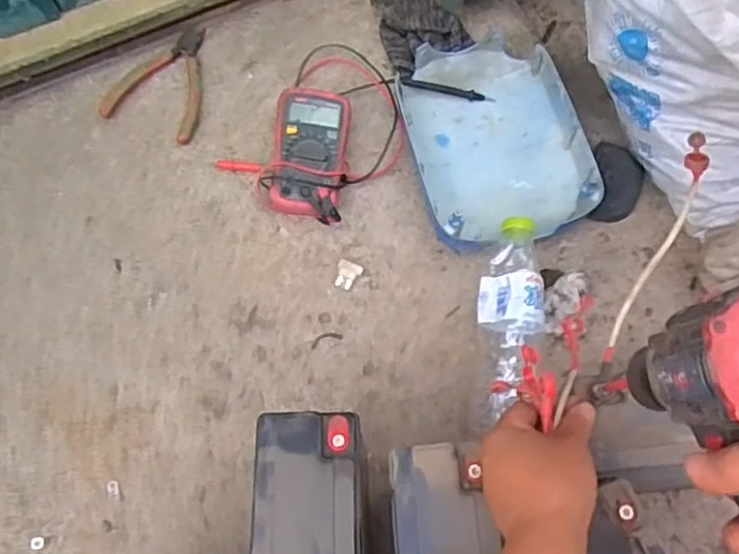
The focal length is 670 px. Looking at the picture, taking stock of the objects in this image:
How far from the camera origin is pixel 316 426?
1.606 feet

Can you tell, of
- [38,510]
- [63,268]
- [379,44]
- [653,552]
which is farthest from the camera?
[379,44]

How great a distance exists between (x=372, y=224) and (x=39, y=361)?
0.36 metres

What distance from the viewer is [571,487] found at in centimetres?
38.3

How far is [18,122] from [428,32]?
1.557ft

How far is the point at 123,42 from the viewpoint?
0.81m

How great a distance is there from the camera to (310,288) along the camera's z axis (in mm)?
707

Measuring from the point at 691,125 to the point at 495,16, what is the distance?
294 mm

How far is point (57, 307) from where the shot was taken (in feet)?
2.30

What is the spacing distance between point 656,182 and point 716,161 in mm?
74

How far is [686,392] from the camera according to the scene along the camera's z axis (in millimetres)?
306

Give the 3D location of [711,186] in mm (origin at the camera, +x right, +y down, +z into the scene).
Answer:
(345, -91, 662)

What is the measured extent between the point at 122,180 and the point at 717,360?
64.7 centimetres

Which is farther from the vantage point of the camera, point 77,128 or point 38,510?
point 77,128

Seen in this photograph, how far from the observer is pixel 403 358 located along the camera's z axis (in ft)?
2.24

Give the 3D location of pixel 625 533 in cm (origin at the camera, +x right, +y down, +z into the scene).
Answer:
(17.2, 17.2, 44.3)

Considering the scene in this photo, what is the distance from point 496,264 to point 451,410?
5.89 inches

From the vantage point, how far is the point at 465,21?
0.81 m

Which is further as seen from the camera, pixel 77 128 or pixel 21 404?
pixel 77 128

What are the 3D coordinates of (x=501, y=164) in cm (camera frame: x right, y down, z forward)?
(14.8, -12.6, 74.7)

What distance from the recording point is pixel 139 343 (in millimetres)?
689

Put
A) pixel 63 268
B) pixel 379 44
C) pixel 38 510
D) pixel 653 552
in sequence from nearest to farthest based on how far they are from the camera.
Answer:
pixel 653 552
pixel 38 510
pixel 63 268
pixel 379 44
